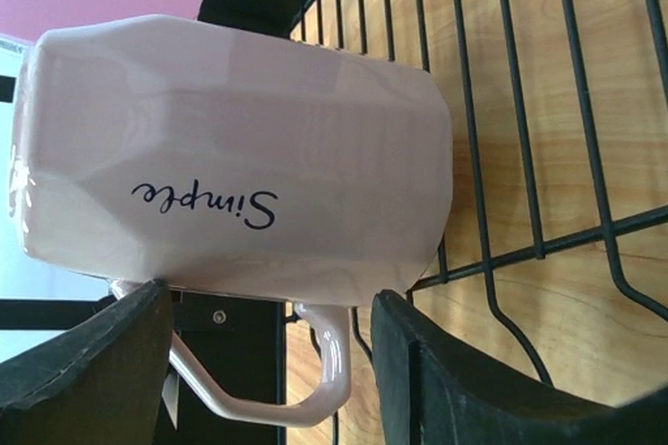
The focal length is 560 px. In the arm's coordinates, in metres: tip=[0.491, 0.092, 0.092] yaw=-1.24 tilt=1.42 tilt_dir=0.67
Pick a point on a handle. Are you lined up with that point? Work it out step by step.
Handle: pixel (291, 415)
Going straight down, the gripper lands at: (269, 294)
Offset right in the image ≈ -0.016 m, after correcting for the viewing angle (in raw pixels, the point is right of the landing spot)
Offset up in the image ≈ -0.031 m
Image right, in the arm's axes = (cos(yaw), sin(yaw)) = (cos(-1.24), sin(-1.24)) = (0.325, -0.946)
Image up, in the arm's axes = (-sin(yaw), cos(yaw)) = (0.946, 0.325)
Move = offset right × image right + offset up × image up = -0.016 × (0.325, -0.946) + (-0.031) × (0.946, 0.325) = (-0.035, 0.005) m
Target = tip + move = (0.491, 0.092) + (-0.035, 0.005) = (0.456, 0.097) m
Distance to move = √((-0.035)² + 0.005²) = 0.035 m
Lined up (within 0.02 m)? 0.035 ≥ 0.02, so no
